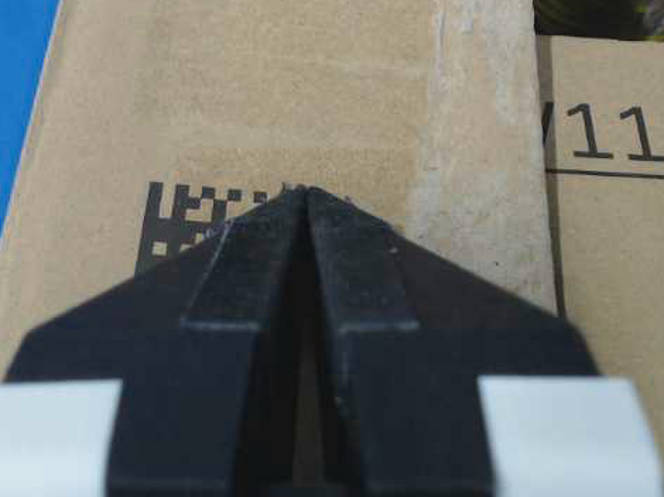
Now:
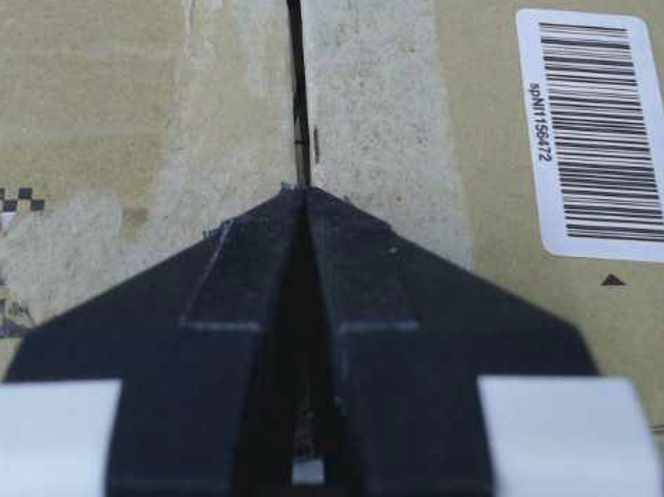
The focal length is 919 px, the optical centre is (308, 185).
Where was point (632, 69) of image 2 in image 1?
out of view
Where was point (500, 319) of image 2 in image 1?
on the gripper
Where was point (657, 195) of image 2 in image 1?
out of view
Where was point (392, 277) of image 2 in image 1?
on the gripper
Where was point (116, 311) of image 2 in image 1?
on the gripper
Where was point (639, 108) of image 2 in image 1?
out of view
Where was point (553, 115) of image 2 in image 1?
out of view
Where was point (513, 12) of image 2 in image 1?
out of view
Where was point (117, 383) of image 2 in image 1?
on the gripper
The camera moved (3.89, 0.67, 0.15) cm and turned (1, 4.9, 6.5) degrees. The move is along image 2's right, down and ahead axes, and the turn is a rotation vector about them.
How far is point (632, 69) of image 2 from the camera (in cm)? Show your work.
Match in image 1: out of view, so can't triangulate
Estimated depth ≈ 19.5 cm
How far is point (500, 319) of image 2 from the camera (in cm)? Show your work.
Match in image 1: it moves with the camera, so can't triangulate
Estimated depth ≈ 9.8 cm
